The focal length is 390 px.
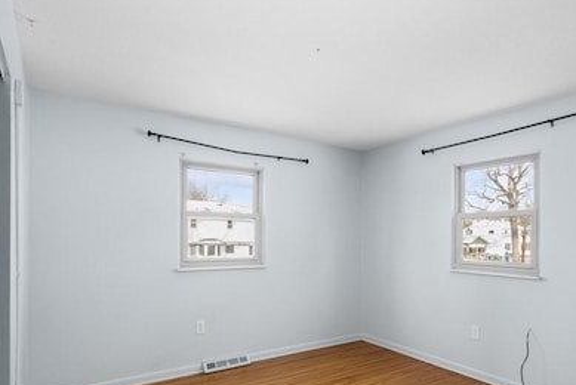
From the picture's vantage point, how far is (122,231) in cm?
359

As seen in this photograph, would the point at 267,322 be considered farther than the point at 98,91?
Yes

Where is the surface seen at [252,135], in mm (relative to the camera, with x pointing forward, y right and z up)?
(4304, -336, 578)

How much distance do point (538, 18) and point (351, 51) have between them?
1.02 m

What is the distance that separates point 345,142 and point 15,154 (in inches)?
126

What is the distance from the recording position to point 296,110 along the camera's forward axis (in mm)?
3593

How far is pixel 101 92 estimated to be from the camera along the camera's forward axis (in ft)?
11.1

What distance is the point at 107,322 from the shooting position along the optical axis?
11.3ft

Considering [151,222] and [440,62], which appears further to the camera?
[151,222]

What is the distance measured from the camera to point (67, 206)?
3.41 m

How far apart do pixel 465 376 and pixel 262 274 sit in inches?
89.7

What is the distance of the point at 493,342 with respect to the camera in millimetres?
3143

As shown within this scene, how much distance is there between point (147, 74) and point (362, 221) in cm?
296

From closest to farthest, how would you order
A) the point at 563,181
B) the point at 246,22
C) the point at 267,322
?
the point at 246,22, the point at 563,181, the point at 267,322

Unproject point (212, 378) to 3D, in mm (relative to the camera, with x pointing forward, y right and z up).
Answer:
(3541, -672, -1712)

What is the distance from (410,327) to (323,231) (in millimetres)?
1504

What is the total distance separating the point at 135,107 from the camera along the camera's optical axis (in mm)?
3728

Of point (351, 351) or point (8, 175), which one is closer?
point (8, 175)

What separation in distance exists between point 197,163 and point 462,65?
8.42 ft

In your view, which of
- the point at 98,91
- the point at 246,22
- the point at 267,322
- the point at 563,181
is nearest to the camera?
the point at 246,22

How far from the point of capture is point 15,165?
2177mm

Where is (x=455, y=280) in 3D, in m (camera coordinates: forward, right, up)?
(3.59, 1.67, -0.87)

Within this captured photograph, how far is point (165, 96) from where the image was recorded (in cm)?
344
